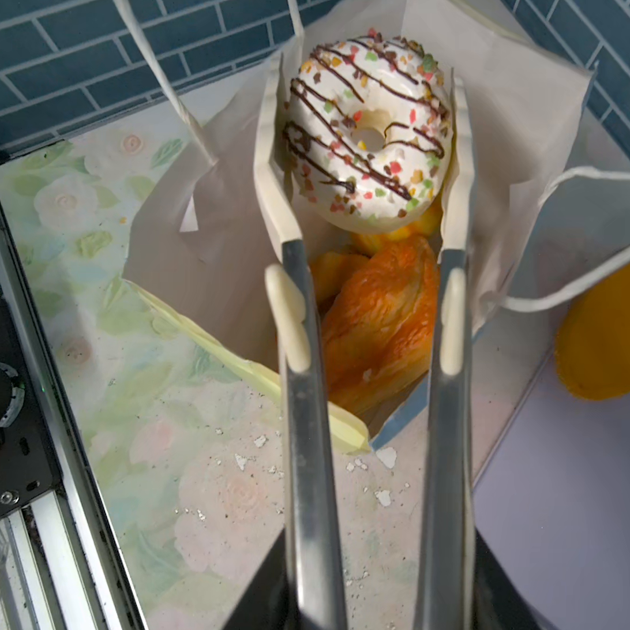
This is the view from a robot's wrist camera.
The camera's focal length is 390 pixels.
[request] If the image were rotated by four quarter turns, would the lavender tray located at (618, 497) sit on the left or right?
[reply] right
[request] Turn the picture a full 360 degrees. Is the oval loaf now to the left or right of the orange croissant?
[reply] right
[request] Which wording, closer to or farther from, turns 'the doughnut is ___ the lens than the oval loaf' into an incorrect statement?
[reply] farther from
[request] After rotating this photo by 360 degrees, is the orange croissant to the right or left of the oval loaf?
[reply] left
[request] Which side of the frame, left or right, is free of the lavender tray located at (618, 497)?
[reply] left
